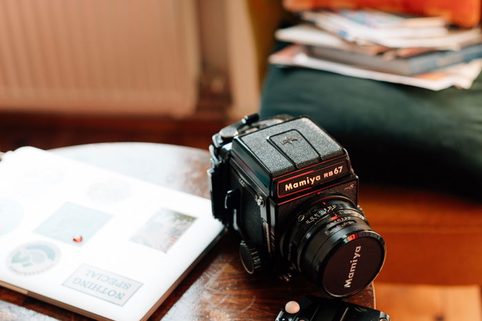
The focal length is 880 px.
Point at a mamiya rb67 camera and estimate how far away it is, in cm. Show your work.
Position in the image: (293, 203)
Edge pixels: (227, 126), (365, 286)
Span in pixels = √((365 − 227)² + (286 − 126)²) = 211 px
True span ≈ 22.6 cm
Distance from the camera = focal length × true span ÷ span in pixels = 880 × 22.6 ÷ 211 = 94.3 cm
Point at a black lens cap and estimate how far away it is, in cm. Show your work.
Position in the image: (352, 264)
Edge pixels: (323, 291), (381, 236)
Span in pixels = √((381 − 323)² + (291 − 236)²) = 80 px
True span ≈ 8.3 cm
Distance from the camera = focal length × true span ÷ span in pixels = 880 × 8.3 ÷ 80 = 91.3 cm
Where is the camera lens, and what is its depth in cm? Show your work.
Position in the image: (334, 247)
Edge pixels: (302, 209), (367, 284)
Span in pixels = √((367 − 302)² + (284 − 209)²) = 99 px
True span ≈ 10.3 cm
Distance from the camera = focal length × true span ÷ span in pixels = 880 × 10.3 ÷ 99 = 91.6 cm
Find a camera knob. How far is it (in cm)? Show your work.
Position in the image: (249, 258)
Edge pixels: (242, 240), (255, 271)
Span in pixels = √((255 − 242)² + (271 − 240)²) = 34 px
True span ≈ 3.7 cm
Distance from the camera = focal length × true span ÷ span in pixels = 880 × 3.7 ÷ 34 = 95.8 cm
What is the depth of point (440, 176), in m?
1.185
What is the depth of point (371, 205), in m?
1.215
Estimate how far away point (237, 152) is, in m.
0.972
